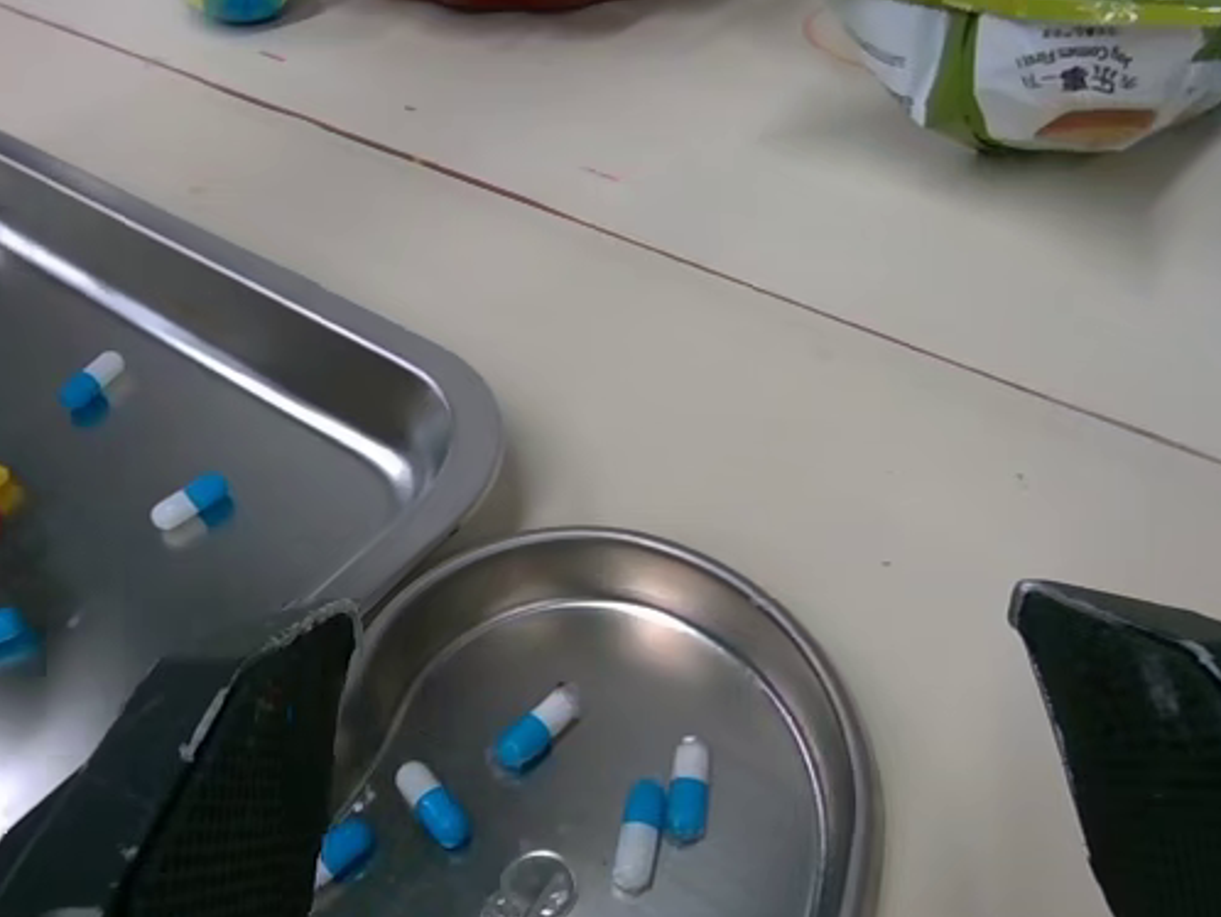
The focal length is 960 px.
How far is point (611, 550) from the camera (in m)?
0.213
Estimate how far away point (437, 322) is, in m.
0.293
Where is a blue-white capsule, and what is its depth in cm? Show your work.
Location: (648, 802)
Edges: (629, 890), (650, 780)
Size in pixels = √((650 - 629)² + (890 - 780)²) = 112 px
Real size ≈ 2.2 cm
Distance from the camera = focal length · real size / size in pixels = 960 · 2.2 / 112 = 18.9 cm
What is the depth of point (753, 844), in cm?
18.2
